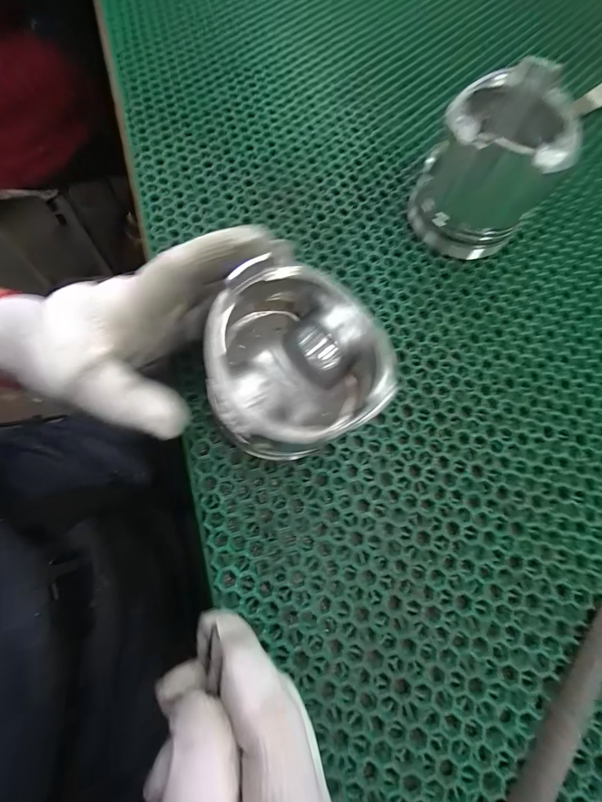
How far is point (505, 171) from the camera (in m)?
0.215
